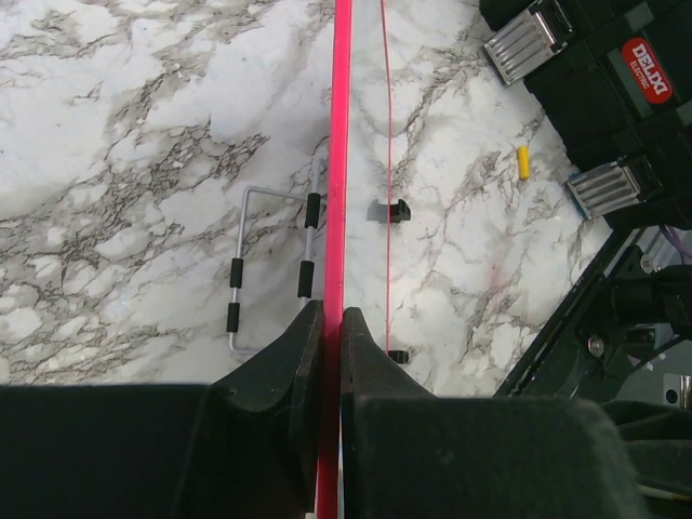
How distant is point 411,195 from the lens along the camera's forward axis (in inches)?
18.89

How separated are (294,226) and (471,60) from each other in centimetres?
34.6

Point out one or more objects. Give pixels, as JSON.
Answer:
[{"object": "bent wire stand", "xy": [236, 274]}]

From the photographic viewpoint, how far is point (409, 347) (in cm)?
45.0

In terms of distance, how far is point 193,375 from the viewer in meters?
0.355

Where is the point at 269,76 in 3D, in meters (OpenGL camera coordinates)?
(-0.080, 0.190, -0.425)

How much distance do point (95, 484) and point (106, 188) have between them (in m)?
0.373

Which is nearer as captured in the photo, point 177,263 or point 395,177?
point 177,263

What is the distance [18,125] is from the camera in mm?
326

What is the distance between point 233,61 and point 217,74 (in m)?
0.022

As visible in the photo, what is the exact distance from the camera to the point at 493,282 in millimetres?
514

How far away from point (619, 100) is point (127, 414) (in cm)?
61.2

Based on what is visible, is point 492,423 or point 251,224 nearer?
point 492,423

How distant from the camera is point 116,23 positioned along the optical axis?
14.49 inches

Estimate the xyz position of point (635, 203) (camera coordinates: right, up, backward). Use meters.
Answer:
(0.378, 0.080, -0.554)

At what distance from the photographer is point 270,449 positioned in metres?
0.050

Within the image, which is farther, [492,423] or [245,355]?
[245,355]

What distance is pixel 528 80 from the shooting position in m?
0.582
